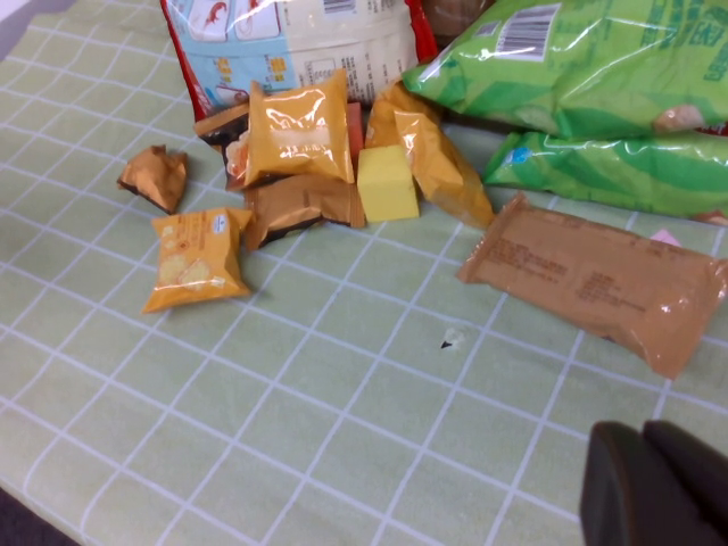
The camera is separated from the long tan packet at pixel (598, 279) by 350 mm.
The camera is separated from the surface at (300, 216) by 448 mm.
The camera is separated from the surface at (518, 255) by 388 mm.
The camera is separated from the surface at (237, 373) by 400 mm.
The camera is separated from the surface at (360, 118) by 453 mm.
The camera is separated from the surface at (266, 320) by 419 mm.
